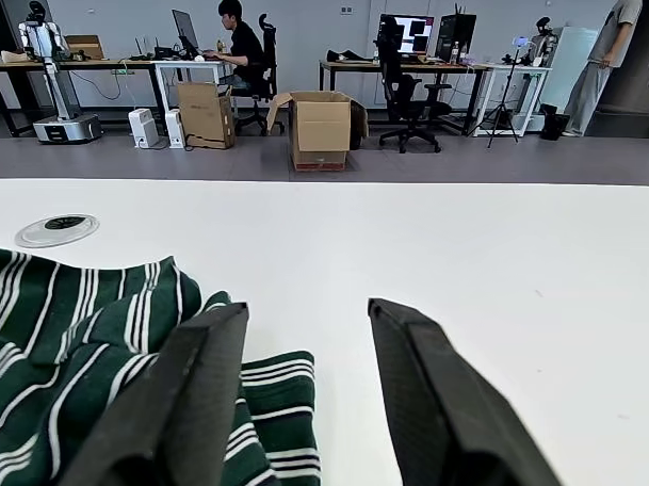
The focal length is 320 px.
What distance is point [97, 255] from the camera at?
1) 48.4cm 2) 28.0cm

2

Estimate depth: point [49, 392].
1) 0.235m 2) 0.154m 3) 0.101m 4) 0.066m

2

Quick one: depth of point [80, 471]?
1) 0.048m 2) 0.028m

1

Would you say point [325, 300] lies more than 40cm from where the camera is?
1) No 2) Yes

1

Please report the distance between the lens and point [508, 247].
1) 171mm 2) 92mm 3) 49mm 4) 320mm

4

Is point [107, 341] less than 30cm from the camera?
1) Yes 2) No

1

